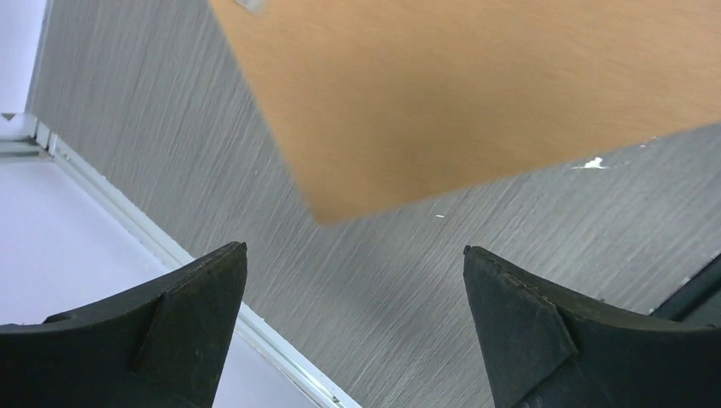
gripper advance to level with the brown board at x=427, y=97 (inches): 0.6
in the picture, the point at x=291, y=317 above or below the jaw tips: below
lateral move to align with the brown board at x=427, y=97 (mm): right: 23
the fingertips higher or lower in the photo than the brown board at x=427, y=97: lower
